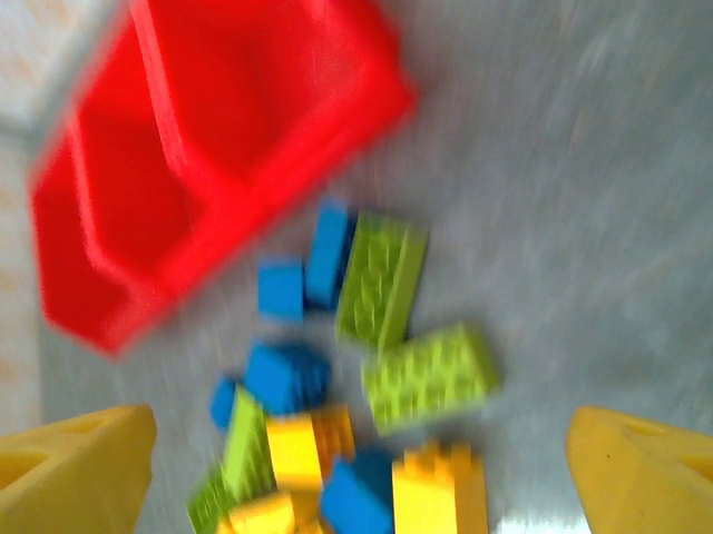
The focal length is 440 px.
Which is closer to the gripper's fingertips, the orange-yellow brick at (x=439, y=483) or the green brick at (x=248, y=475)? the orange-yellow brick
Along the horizontal axis of the image, is the lime green lego at (x=387, y=255) left or right of the green brick at (x=248, y=475)? right
Toward the orange-yellow brick at (x=439, y=483), does the lime green lego at (x=387, y=255) need to move up or down in the image? down
